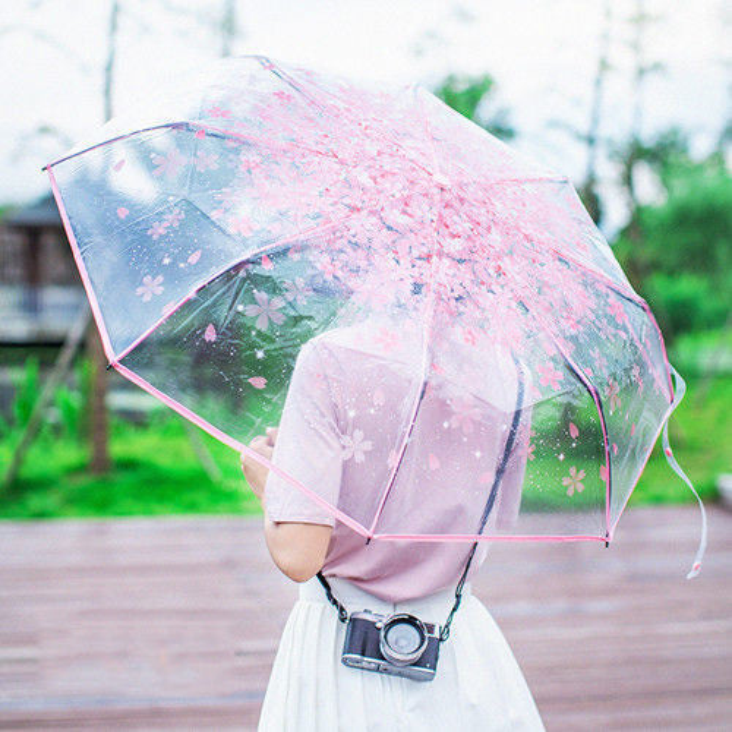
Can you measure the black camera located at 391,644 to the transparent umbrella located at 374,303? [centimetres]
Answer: 43.8
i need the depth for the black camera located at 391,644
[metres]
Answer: 1.919
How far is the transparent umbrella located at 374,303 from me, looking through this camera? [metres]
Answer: 1.937
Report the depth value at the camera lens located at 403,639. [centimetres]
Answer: 192.9
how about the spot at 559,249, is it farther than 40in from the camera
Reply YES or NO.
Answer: YES
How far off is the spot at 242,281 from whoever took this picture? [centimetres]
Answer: 195.0
